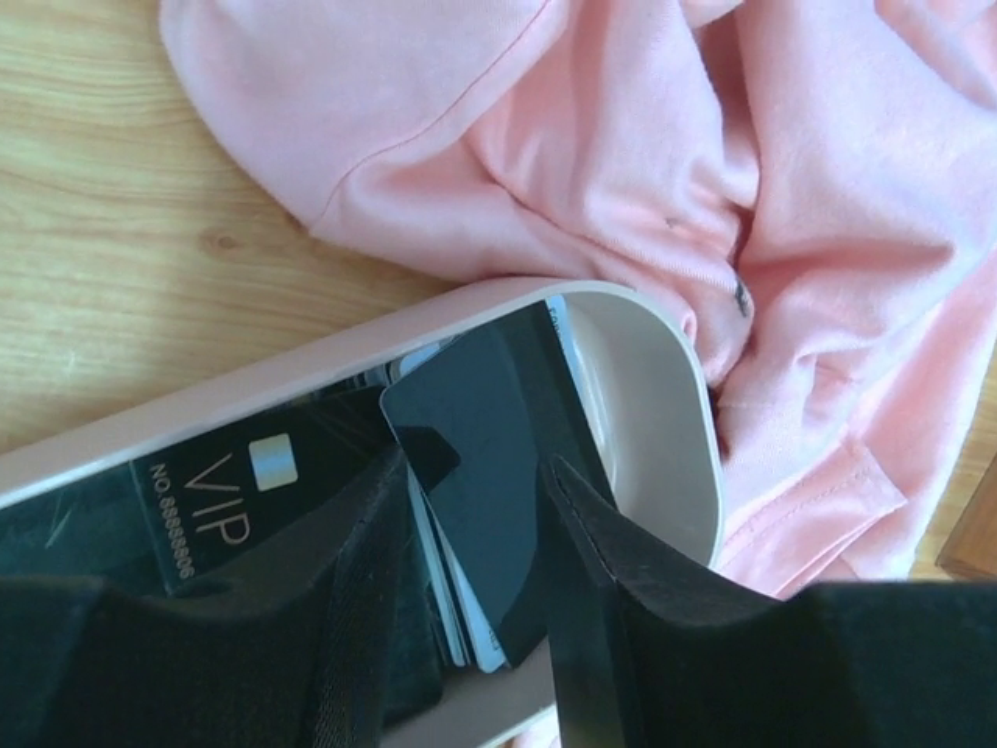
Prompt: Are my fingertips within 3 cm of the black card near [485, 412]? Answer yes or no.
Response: yes

